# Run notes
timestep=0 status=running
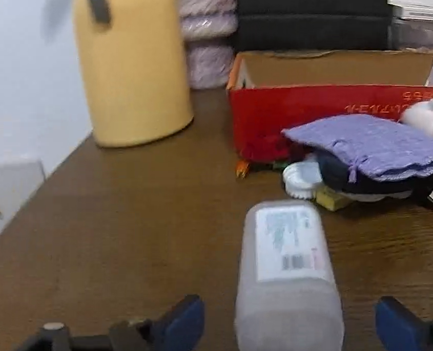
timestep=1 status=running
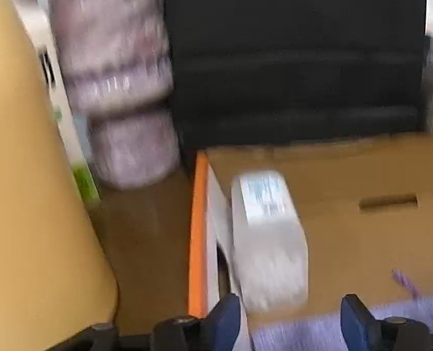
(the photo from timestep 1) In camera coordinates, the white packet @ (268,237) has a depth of 0.21 m.
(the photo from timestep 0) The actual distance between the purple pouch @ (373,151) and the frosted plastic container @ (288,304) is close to 0.16 m.
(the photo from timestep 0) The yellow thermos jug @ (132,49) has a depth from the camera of 0.42 m.
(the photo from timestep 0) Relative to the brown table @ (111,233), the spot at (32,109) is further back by 0.56 m.
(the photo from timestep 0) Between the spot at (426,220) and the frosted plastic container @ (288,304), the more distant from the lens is the spot at (426,220).
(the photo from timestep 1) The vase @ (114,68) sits 0.35 m from the camera.
